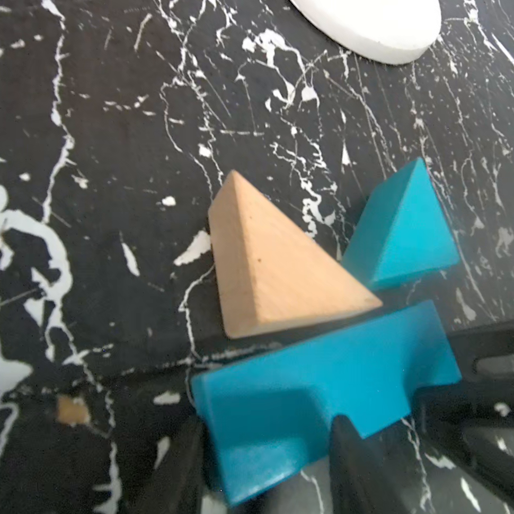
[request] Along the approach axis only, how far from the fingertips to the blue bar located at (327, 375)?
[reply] 0.6cm.
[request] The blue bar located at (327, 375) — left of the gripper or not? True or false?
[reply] False.
